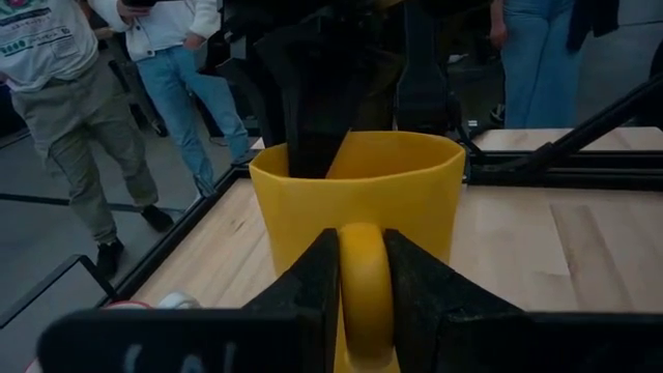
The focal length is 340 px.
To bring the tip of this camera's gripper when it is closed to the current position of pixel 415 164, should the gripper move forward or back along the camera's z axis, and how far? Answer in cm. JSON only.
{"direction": "forward", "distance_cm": 5.6}

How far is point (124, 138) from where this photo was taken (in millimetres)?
1933

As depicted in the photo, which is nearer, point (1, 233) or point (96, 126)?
point (96, 126)

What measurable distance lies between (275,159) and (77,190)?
212.3 centimetres

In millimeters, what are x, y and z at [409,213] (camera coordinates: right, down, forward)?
(25, 8, 111)

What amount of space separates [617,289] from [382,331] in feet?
1.247

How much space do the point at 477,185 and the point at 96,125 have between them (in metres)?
2.022

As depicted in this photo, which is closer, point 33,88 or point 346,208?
point 346,208

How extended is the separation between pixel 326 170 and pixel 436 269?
99 mm

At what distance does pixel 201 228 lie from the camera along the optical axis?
54.0 centimetres

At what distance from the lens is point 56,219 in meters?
2.518

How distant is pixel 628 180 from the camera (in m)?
0.456

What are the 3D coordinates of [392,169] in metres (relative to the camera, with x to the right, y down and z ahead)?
(0.031, -0.011, 0.178)

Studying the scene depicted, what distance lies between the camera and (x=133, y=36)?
5.563 ft

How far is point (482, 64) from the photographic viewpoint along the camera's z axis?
2615 mm

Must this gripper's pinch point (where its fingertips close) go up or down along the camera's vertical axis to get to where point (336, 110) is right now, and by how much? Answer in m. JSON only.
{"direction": "up", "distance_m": 0.056}

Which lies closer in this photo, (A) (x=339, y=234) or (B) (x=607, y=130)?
(A) (x=339, y=234)

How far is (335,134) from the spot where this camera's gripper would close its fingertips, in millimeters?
70

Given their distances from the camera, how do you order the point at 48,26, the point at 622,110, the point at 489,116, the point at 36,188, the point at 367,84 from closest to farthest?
1. the point at 367,84
2. the point at 622,110
3. the point at 48,26
4. the point at 489,116
5. the point at 36,188

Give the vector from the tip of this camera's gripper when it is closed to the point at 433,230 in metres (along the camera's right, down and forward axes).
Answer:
(0.025, -0.004, 0.010)

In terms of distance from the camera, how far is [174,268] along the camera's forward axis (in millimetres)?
470

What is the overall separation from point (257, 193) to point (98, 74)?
210.3 cm

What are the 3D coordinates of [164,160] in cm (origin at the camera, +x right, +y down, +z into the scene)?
(-151.0, -26.1, 296.6)

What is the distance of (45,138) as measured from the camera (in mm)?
1632

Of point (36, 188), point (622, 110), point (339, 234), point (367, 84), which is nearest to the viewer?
point (339, 234)

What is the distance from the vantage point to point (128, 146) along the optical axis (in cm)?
196.7

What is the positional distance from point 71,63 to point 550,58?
2424mm
